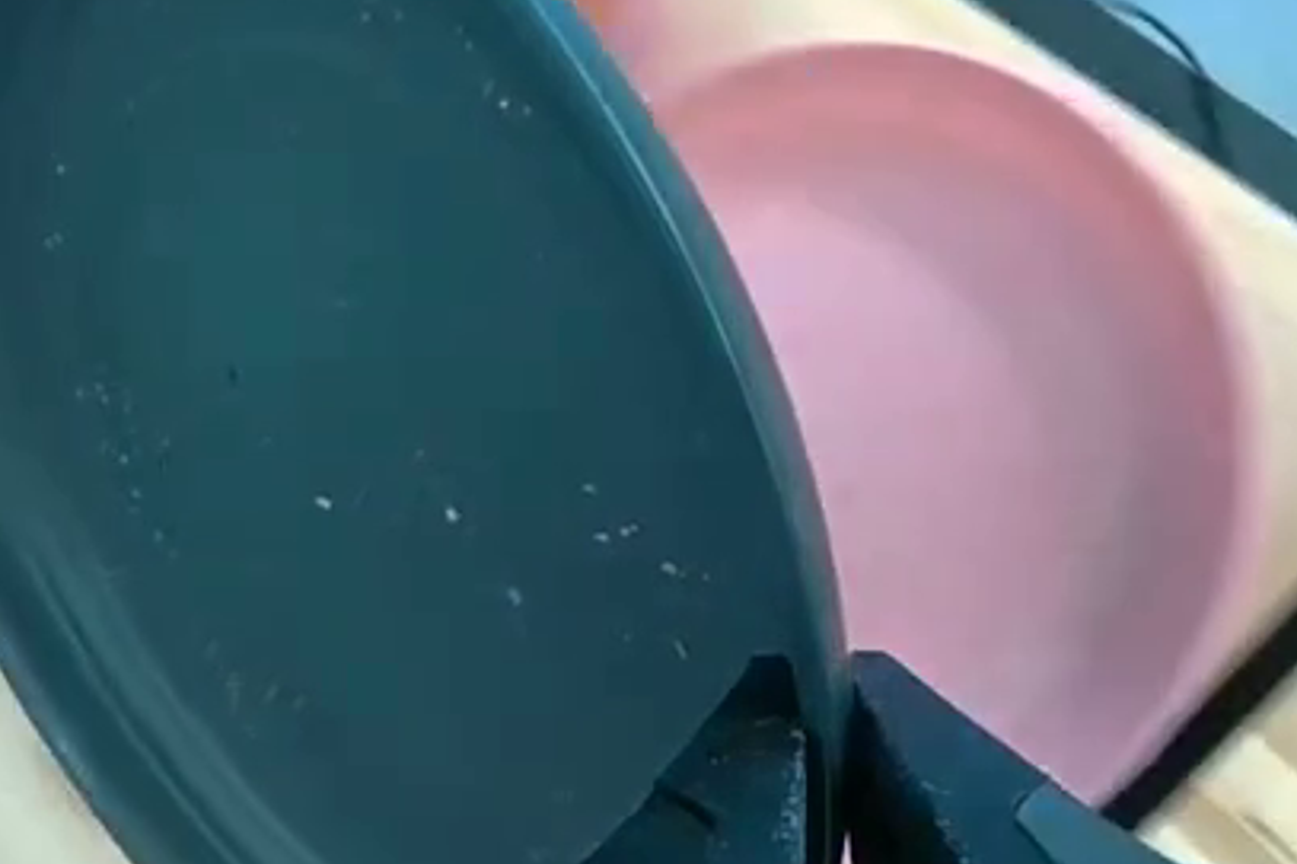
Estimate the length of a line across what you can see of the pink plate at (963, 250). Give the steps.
Physical size: about 17.1 cm
Edges: (881, 45), (1143, 761)
Apparent size = sqrt((1143 - 881)^2 + (761 - 45)^2) = 762 px
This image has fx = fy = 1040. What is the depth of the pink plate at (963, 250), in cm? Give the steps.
Distance = focal length * physical size / apparent size = 1040 * 17.1 / 762 = 23.3 cm
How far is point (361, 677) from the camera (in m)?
0.164
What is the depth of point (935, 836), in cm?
6.8
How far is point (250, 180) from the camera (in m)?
0.142
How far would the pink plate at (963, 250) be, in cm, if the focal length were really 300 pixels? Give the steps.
Distance = focal length * physical size / apparent size = 300 * 17.1 / 762 = 6.7 cm
